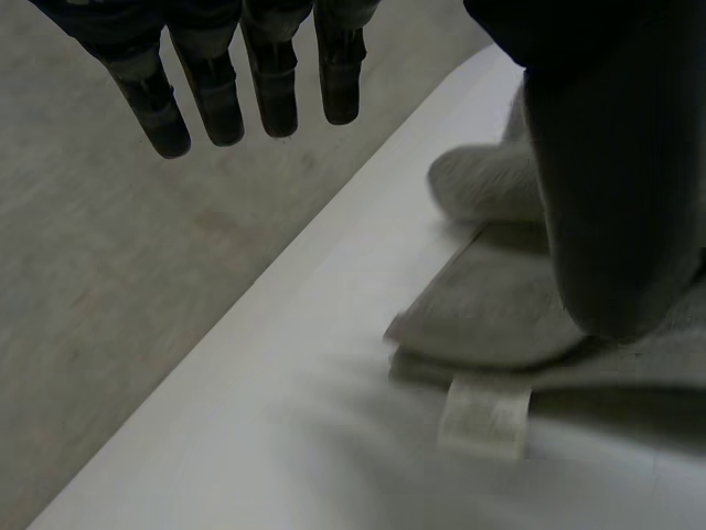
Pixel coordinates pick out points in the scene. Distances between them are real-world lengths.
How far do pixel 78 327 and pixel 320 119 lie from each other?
1.521ft

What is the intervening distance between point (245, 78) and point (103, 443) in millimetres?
528

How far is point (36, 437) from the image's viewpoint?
1.600 feet

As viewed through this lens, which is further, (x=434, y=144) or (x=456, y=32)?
(x=456, y=32)

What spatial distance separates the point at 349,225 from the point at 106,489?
376 mm

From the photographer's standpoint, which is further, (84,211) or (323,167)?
(323,167)

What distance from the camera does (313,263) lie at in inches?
20.63

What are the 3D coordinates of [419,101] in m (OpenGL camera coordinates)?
(0.128, 0.327, -0.843)

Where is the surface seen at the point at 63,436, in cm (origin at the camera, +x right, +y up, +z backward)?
(-34.0, -19.7, -50.1)

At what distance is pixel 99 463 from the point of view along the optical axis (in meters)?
0.479

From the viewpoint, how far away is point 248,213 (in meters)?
0.640

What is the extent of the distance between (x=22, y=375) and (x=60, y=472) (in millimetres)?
121

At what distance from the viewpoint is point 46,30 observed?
0.507 m

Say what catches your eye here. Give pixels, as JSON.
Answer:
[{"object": "smooth white label", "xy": [483, 417]}]

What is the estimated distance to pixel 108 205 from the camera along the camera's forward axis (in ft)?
1.762

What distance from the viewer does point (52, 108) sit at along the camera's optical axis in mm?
507

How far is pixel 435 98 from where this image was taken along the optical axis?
0.801 m

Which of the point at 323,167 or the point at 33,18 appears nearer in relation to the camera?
the point at 33,18
